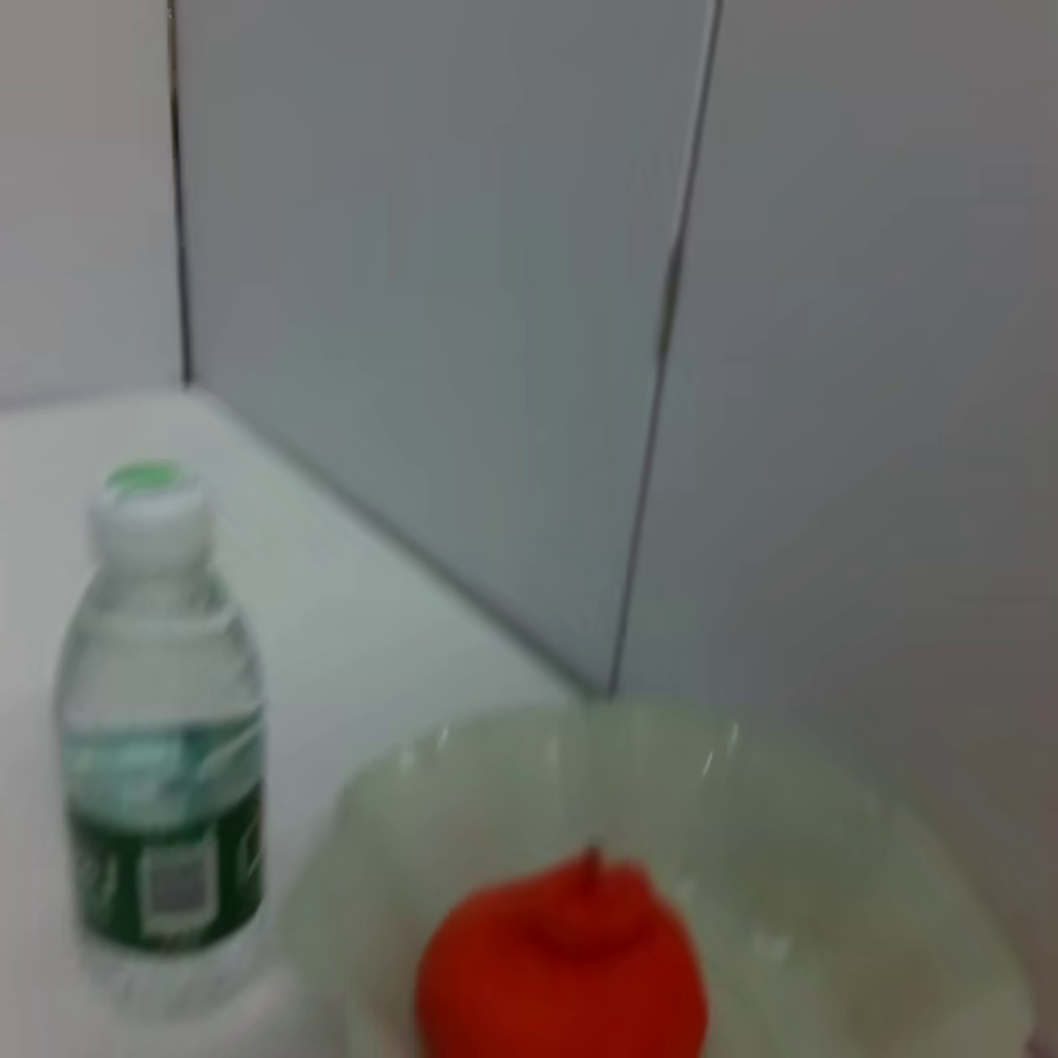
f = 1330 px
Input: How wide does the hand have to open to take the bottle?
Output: My estimate is 0.056 m.
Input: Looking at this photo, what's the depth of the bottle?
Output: Approximately 0.369 m.
